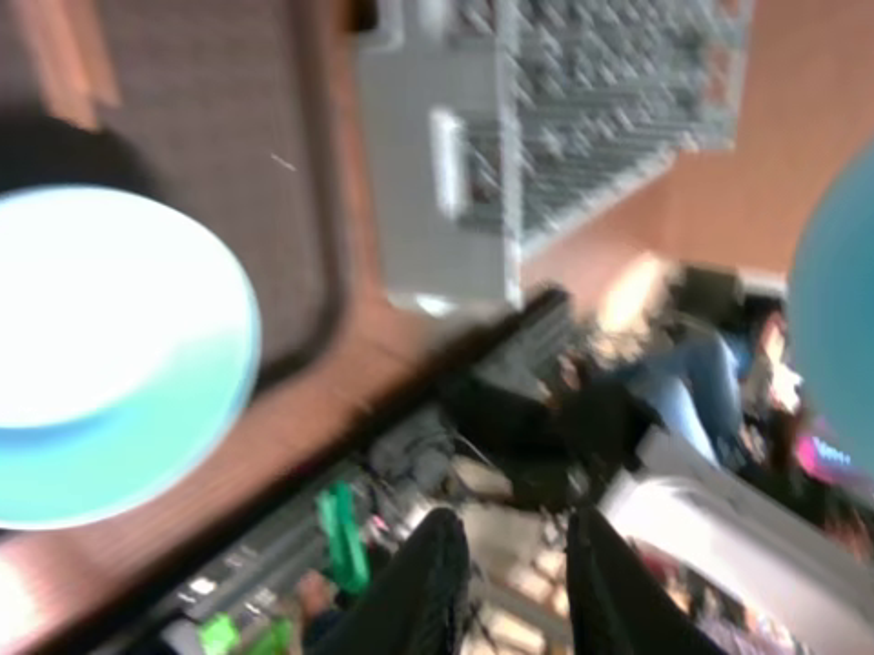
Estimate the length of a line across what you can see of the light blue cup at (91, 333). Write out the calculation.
Physical span ~ 11.9 cm
Endpoints: (91, 188), (91, 521)
Span in pixels = 521 - 188 = 333 px
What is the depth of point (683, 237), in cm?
88.9
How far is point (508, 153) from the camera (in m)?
0.305
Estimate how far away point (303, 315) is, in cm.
33.5
